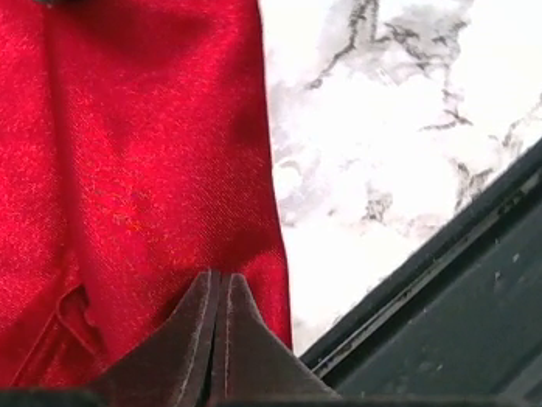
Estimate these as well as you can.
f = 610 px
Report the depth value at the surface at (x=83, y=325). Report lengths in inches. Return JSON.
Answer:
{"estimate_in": 6.2}
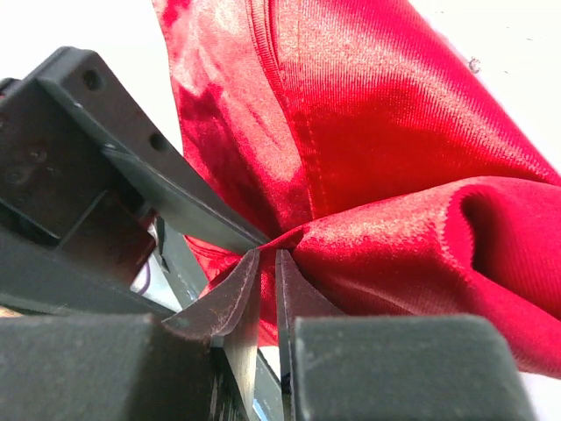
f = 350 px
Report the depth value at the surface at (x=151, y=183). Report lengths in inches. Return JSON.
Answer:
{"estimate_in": 5.9}
